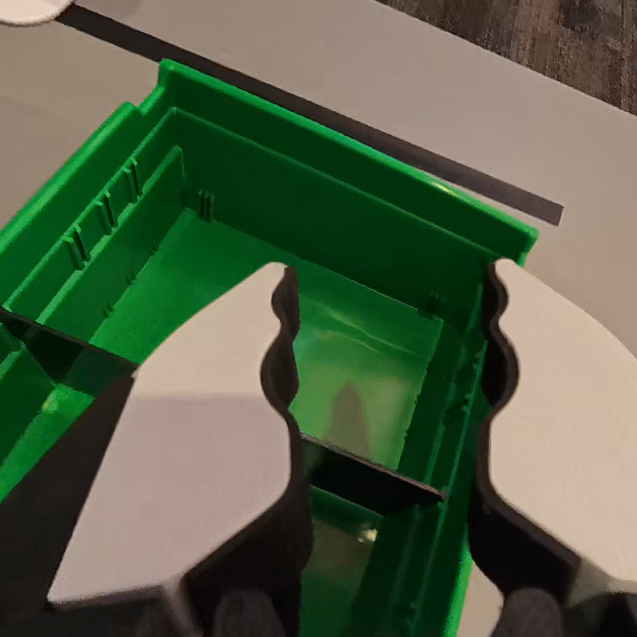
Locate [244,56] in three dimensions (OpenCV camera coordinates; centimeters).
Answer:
(-5.1, -20.6, 44.3)

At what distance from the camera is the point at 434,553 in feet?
0.744

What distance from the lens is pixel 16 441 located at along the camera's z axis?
296 millimetres

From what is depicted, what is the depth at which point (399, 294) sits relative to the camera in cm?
36.1

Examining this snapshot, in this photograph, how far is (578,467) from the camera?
0.237ft

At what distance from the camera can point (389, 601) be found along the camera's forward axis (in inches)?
9.76

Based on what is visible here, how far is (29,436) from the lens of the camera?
11.75 inches

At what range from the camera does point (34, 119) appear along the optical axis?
1.265 ft

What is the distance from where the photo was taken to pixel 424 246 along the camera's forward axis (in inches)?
12.52

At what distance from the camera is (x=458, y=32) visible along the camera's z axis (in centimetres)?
165.5
